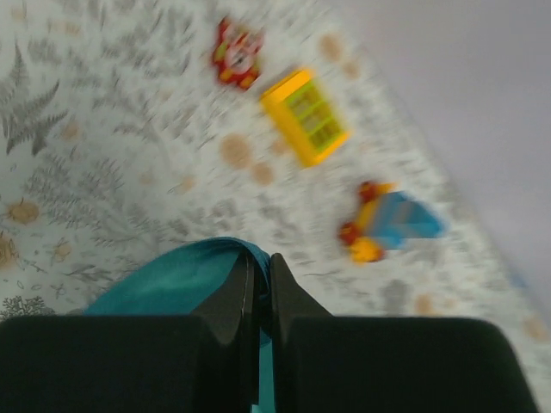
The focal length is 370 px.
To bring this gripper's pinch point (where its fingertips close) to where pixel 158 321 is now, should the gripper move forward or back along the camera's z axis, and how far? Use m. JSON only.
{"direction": "back", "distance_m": 0.115}

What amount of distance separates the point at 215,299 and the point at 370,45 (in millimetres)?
492

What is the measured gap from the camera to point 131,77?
0.362 metres

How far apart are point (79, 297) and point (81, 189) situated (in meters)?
0.097

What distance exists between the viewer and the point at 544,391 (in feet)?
2.253

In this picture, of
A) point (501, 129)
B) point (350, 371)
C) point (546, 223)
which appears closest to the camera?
point (350, 371)

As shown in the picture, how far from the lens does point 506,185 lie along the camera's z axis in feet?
1.732

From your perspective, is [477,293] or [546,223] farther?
[477,293]

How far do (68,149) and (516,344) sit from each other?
2.481 ft

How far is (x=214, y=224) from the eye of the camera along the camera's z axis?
393 mm

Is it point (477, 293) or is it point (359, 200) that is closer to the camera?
point (359, 200)

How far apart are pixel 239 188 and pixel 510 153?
0.360 m

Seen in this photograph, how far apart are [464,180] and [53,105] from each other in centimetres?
54.6

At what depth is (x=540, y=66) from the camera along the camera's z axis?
39.0 cm

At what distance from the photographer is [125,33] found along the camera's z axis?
1.188 ft

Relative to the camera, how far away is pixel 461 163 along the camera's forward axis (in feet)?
1.793

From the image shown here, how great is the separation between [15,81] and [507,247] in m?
0.706

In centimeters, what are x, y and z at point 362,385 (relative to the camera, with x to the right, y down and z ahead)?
(0.7, 1.5, 3.0)

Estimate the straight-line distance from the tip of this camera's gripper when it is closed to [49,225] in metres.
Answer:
0.258

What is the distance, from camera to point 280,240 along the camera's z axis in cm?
43.2

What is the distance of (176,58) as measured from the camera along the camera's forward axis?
38.6 centimetres

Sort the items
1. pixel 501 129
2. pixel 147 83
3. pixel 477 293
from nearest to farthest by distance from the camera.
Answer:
pixel 147 83
pixel 501 129
pixel 477 293

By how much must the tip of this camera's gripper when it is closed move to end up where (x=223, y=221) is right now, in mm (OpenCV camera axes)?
(-52, -4, 250)

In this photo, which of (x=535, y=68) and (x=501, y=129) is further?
(x=501, y=129)

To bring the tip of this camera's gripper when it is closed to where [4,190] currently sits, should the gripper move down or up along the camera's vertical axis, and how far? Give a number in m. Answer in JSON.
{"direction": "up", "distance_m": 0.034}

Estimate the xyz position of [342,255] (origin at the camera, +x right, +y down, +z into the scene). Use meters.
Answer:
(0.085, 0.062, 0.474)

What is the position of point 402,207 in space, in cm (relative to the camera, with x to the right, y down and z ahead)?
(14.6, 0.2, 42.9)
